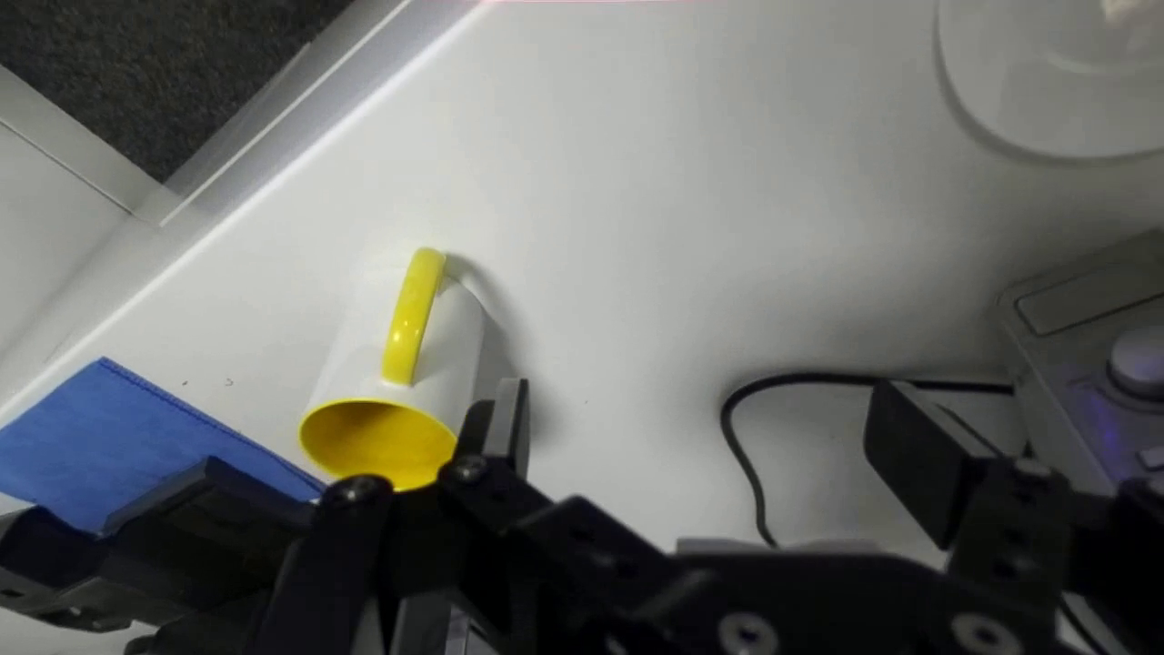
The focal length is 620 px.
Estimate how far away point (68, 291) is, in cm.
100.7
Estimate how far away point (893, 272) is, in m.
0.351
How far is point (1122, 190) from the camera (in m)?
0.311
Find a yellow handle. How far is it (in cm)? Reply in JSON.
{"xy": [426, 269], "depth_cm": 31.0}
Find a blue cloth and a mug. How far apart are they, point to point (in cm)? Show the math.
Blue cloth: pixel (111, 435), depth ≈ 47.7 cm
Mug: pixel (394, 387), depth ≈ 29.1 cm
Gap across the image ≈ 27.5 cm
Depth gap = 47.7 - 29.1 = 18.6 cm
Distance = sqrt(gap across the image^2 + depth gap^2) = sqrt(27.5^2 + 18.6^2) = 33.2 cm
